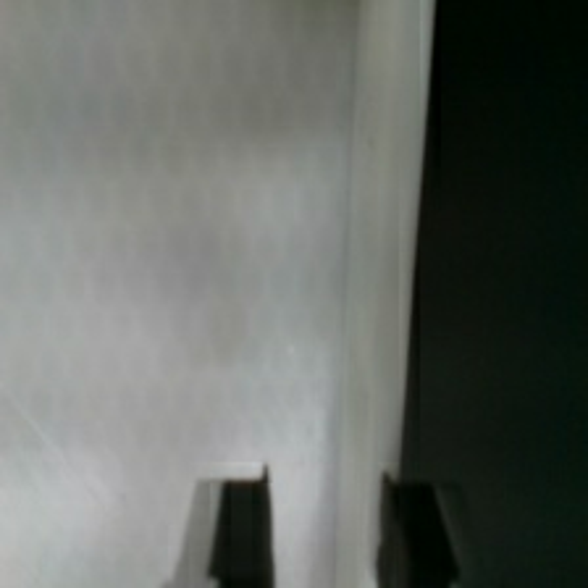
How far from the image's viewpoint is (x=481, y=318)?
0.132 m

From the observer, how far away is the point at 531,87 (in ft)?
0.341

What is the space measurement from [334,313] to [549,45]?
0.065 meters

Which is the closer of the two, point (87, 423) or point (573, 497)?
point (87, 423)

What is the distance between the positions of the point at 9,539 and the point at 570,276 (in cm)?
16.1

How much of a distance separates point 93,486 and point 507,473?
0.133m

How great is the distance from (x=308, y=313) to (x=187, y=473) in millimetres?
42

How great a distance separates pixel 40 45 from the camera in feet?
0.300

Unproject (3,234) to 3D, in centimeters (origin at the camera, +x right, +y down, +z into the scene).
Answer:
(-7.0, -0.7, 9.9)

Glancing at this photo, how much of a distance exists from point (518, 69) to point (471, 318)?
0.154 feet

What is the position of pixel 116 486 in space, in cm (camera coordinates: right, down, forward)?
(-5.0, 3.0, 11.4)

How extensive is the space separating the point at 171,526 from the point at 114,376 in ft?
0.097

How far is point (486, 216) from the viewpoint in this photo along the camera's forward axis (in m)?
0.115

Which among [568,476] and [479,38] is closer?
[479,38]

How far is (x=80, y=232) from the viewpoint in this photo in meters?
0.100

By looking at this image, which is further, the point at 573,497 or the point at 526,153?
the point at 573,497

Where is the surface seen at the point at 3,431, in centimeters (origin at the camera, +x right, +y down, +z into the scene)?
(-7.7, 2.1, 10.8)

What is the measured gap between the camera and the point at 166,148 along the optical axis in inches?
3.85

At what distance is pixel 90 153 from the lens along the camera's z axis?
0.097 meters

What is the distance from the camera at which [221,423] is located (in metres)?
0.113

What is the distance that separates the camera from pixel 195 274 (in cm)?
10.4
